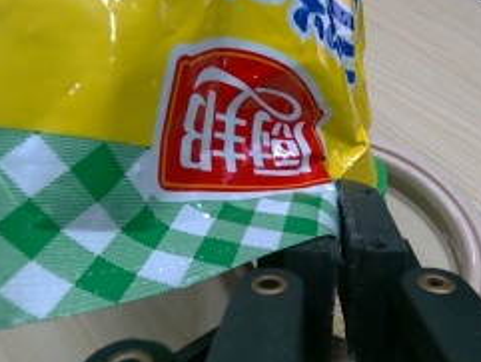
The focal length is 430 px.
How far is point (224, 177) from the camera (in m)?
0.082
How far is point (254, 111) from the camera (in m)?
0.084
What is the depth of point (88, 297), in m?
0.066
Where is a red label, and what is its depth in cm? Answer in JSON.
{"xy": [240, 143], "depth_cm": 8.3}
